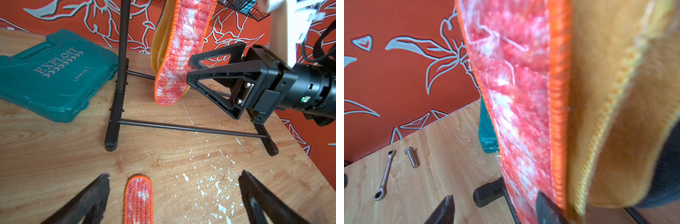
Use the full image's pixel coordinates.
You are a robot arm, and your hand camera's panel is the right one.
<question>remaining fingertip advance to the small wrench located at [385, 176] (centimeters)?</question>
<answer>21.7</answer>
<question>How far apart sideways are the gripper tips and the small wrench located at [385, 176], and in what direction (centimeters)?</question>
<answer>28.9 to the left</answer>
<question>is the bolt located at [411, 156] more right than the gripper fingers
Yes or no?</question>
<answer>no</answer>
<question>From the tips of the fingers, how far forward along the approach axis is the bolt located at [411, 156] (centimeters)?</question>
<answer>25.7</answer>
